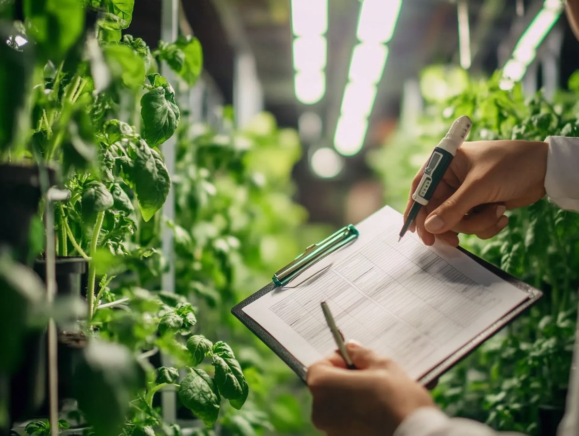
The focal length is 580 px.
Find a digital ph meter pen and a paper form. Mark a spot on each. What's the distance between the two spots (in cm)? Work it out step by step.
Digital ph meter pen: pixel (438, 167), depth ≈ 71.5 cm
Paper form: pixel (388, 299), depth ≈ 66.6 cm
Offset across the image ≈ 17.1 cm
Depth offset = 71.5 − 66.6 = 4.9 cm
Total distance = √(offset across the image² + depth offset²) = √(17.1² + 4.9²) = 17.8 cm
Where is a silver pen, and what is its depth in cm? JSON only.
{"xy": [337, 335], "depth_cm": 60.5}
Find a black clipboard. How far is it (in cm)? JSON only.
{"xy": [432, 371], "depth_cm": 58.8}
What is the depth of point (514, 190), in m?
0.728
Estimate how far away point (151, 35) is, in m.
0.972
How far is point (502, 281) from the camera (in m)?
0.655
